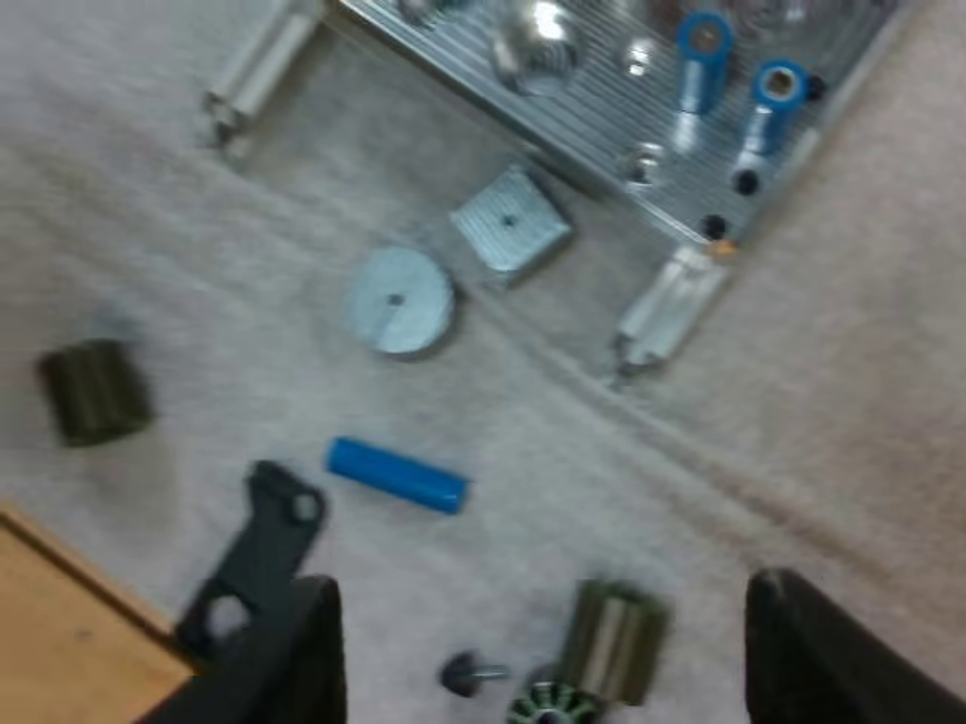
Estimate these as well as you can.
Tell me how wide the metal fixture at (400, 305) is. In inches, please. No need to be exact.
2 inches
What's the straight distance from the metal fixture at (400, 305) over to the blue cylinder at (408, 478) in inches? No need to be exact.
3 inches
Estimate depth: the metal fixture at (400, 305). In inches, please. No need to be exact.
16 inches
